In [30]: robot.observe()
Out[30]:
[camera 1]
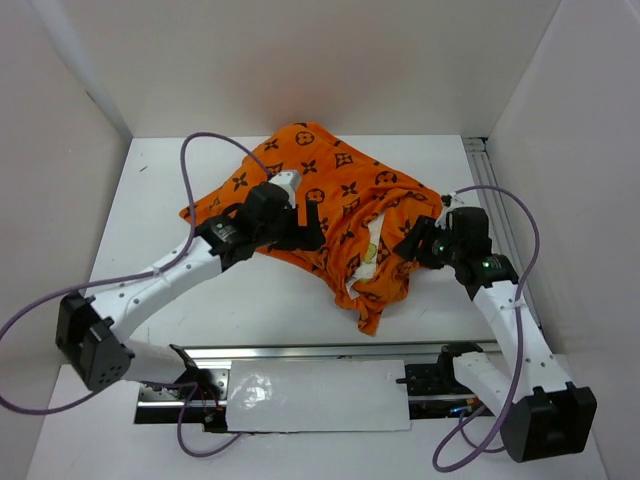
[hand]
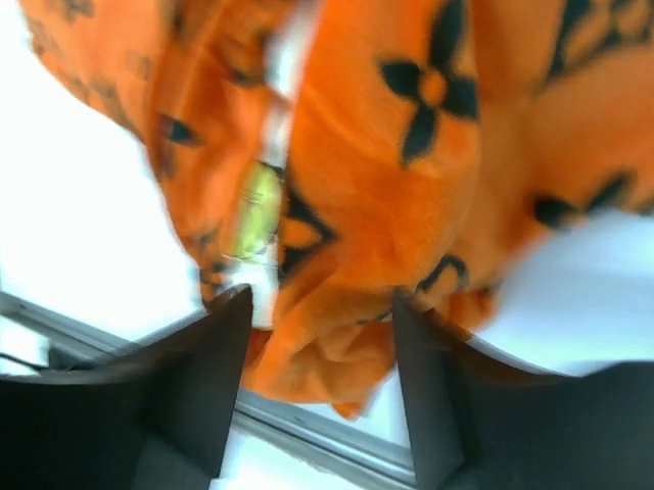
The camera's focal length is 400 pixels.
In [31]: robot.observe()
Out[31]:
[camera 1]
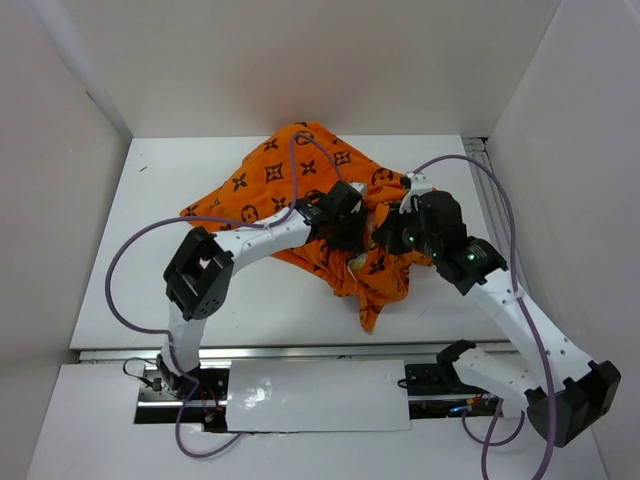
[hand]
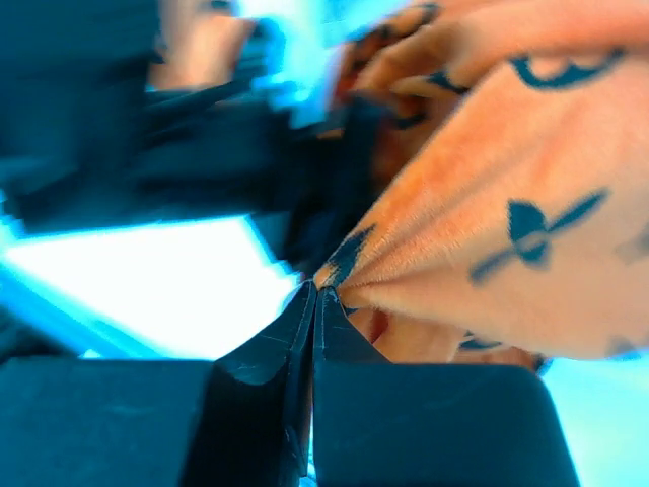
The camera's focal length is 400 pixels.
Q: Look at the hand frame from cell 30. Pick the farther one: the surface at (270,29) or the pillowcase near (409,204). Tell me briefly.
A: That would be the surface at (270,29).
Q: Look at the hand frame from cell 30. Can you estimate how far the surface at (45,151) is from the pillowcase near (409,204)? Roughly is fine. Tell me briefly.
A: 62 centimeters
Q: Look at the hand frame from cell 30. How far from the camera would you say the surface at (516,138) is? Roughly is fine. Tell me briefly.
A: It's 18 centimeters away.
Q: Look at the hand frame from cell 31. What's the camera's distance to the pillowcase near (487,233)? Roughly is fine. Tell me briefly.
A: It's roughly 14 centimeters from the lens.
